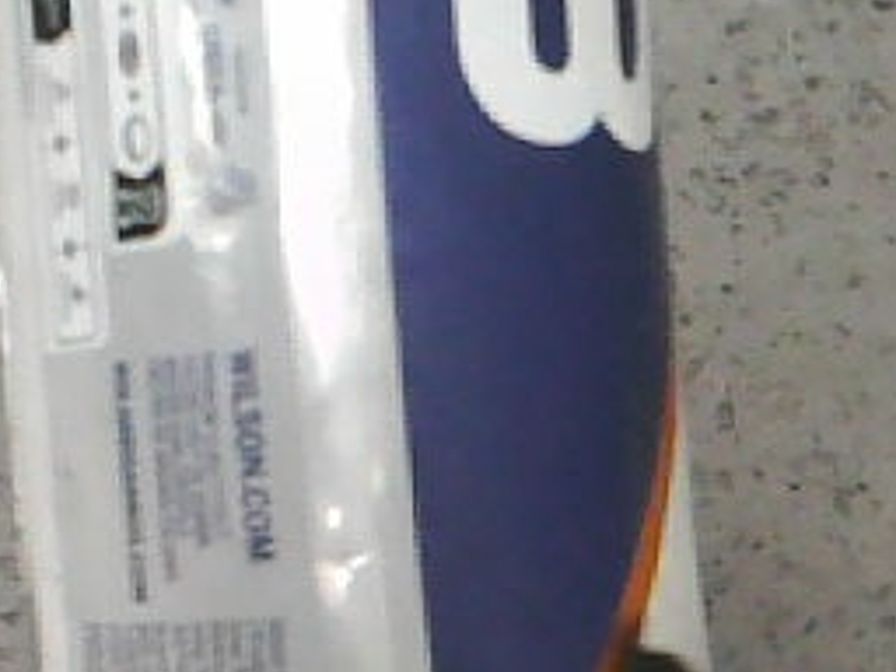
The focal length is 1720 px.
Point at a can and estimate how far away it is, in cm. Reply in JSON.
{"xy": [330, 250], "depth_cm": 12.4}
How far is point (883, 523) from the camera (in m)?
0.241
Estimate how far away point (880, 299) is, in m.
0.241
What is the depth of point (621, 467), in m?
0.132
